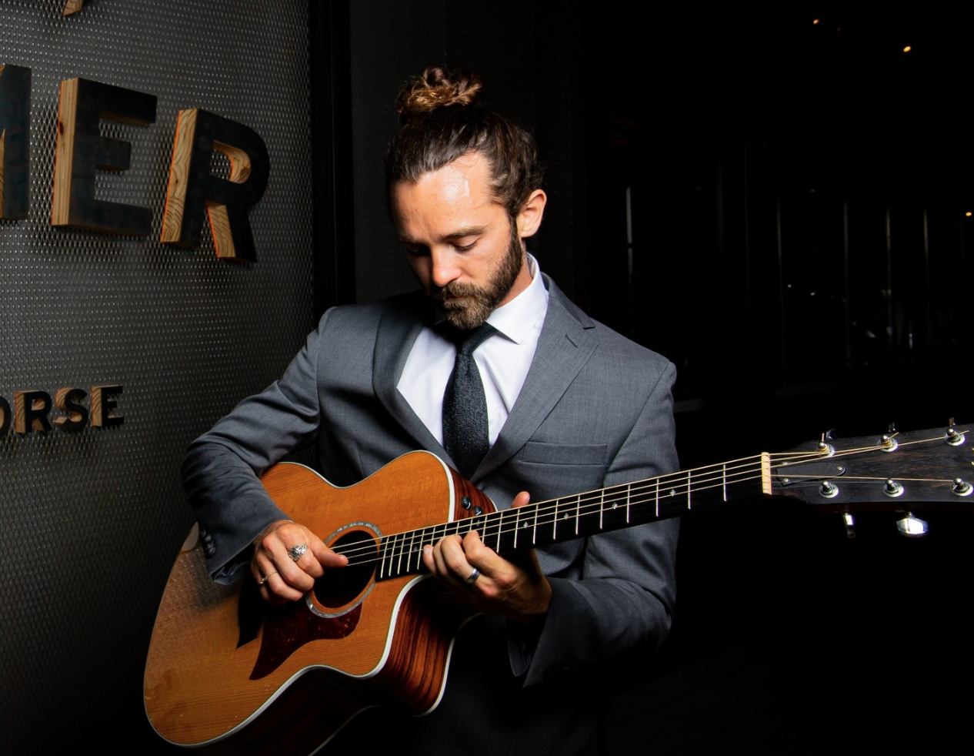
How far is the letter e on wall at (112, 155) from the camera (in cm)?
223.0
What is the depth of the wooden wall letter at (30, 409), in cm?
221.9
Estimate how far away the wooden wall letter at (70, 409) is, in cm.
228.5
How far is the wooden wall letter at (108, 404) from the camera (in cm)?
234.4
